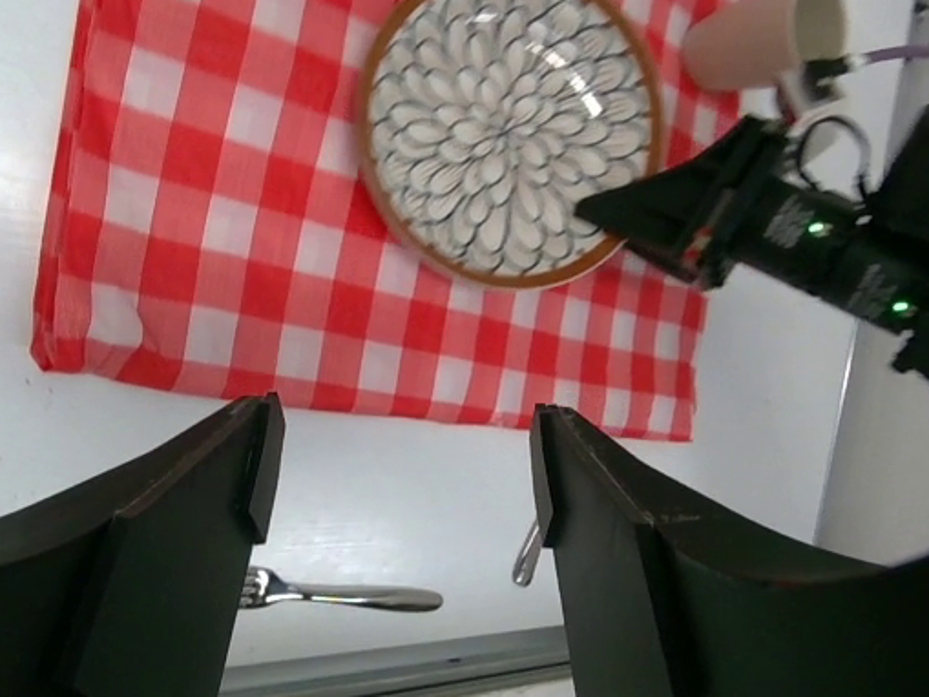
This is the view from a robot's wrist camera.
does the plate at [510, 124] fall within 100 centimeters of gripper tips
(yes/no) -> Yes
